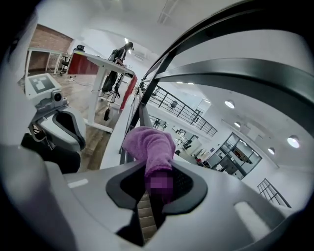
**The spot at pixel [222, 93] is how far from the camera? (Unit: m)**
It's about 3.59 m away.

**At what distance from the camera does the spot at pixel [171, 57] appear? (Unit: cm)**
The spot at pixel [171, 57] sits about 34 cm away.

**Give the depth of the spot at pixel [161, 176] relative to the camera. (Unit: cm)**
8 cm.

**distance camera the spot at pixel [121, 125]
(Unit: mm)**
979 mm.

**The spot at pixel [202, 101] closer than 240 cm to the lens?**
No.

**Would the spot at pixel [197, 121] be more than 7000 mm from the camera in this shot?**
No.

